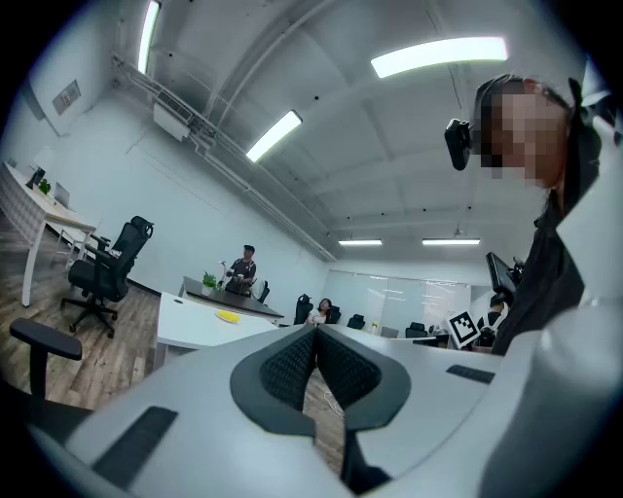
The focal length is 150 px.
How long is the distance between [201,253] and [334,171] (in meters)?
3.449

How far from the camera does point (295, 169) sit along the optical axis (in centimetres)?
339.7

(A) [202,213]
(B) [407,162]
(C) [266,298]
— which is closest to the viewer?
(B) [407,162]

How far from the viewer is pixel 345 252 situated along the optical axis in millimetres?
5231

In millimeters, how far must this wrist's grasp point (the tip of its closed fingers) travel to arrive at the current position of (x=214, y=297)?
1642

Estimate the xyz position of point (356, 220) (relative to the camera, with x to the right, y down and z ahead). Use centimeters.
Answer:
(131.5, -90.1, 427.1)

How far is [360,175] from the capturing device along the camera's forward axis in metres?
2.949

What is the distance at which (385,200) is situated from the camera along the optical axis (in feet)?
10.814

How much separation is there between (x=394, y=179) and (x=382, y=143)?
850 mm

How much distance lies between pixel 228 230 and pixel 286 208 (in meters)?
1.744

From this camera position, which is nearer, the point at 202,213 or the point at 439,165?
the point at 439,165

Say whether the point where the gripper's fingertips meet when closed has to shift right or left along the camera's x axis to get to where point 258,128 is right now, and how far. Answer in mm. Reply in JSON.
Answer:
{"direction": "left", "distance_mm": 1085}

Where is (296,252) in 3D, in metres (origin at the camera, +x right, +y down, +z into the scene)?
(-0.521, 0.070, 4.614)

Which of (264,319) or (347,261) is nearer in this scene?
(264,319)

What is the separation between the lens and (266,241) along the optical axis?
386.0cm

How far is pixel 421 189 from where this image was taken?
2.596 m

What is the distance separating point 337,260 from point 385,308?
2372mm

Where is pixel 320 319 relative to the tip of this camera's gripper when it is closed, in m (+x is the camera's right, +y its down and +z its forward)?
(0.122, 1.100, 2.199)

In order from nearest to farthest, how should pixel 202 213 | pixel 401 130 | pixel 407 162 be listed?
pixel 401 130
pixel 407 162
pixel 202 213

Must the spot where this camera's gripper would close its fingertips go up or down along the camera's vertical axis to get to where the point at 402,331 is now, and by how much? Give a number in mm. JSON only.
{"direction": "down", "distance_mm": 1914}

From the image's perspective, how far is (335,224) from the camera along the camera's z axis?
4773 mm

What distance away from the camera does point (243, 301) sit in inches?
73.15

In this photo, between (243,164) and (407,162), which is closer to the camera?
(407,162)

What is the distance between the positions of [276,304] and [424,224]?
4.435m

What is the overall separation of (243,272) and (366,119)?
325.0 cm

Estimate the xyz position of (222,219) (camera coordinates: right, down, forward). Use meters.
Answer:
(-2.061, -0.706, 3.015)

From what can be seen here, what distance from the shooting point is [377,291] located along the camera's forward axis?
3884 mm
